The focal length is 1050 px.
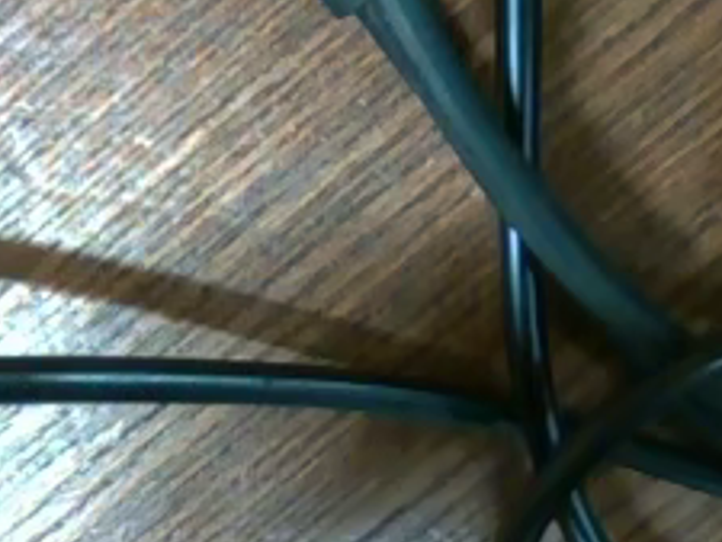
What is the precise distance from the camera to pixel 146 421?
0.094m

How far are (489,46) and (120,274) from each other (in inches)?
1.42

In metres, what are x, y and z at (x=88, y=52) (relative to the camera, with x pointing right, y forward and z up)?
(-0.021, 0.087, 0.017)

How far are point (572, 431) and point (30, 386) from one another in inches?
1.80

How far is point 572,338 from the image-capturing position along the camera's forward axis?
9.0cm

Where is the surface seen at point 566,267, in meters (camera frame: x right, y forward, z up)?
(0.017, 0.083, 0.000)

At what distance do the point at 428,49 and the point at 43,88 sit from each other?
0.105 ft

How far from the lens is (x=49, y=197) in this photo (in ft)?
0.295

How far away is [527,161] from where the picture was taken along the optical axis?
0.267 ft

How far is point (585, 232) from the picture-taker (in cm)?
8.4

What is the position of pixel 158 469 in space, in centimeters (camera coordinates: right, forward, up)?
(-1.8, 9.5, -1.8)

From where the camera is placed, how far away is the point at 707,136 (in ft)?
0.285

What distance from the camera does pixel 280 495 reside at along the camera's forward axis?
0.313 ft

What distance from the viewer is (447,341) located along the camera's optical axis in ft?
0.300

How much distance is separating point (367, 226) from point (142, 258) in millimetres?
19

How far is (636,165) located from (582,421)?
0.023 metres

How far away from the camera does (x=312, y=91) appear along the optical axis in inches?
3.44

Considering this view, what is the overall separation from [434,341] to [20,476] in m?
0.038
